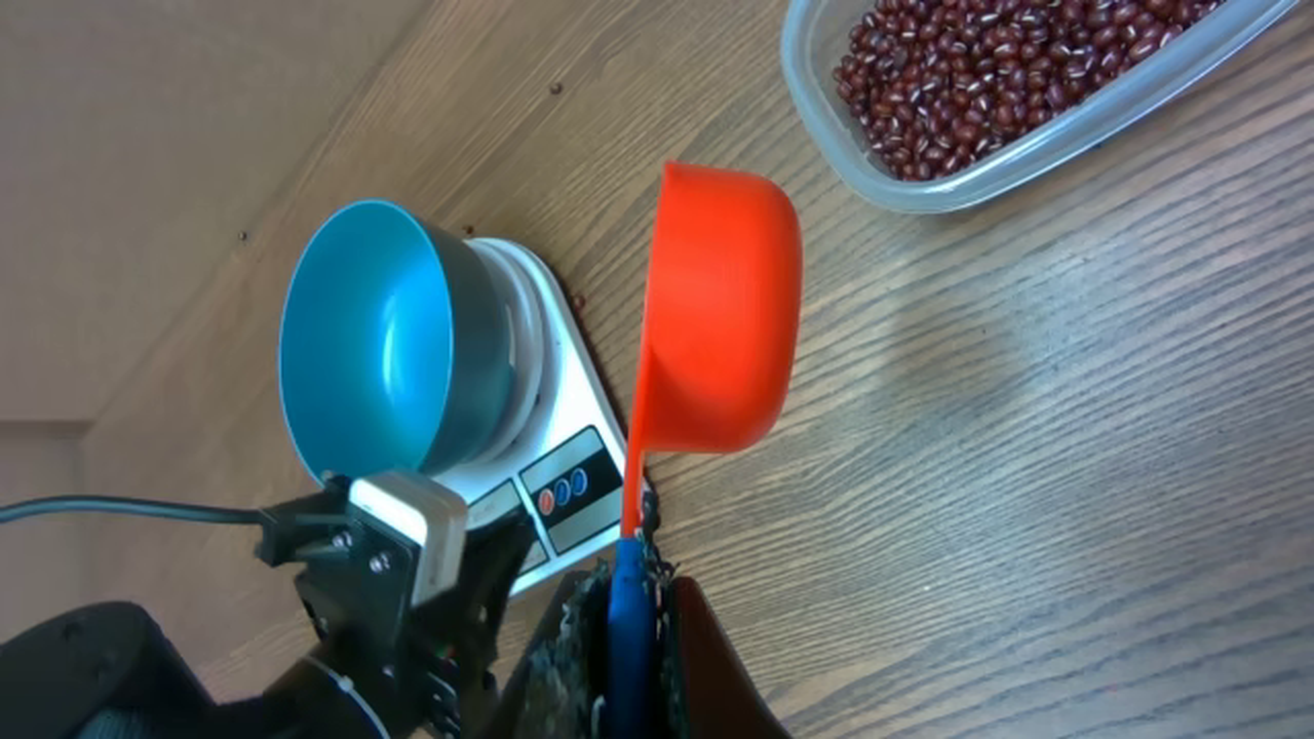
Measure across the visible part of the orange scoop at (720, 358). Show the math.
True size ≈ 2.8 cm
Opposite edges: (641, 349), (792, 367)
Apparent size = sqrt((792 - 641)^2 + (367 - 349)^2) = 152 px
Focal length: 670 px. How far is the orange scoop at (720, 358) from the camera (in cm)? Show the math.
Depth = focal length * true size / apparent size = 670 * 2.8 / 152 = 12.3 cm
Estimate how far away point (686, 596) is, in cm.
8.3
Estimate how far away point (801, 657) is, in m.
0.323
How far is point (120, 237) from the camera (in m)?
0.615
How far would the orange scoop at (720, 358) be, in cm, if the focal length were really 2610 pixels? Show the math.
Depth = focal length * true size / apparent size = 2610 * 2.8 / 152 = 48.1 cm
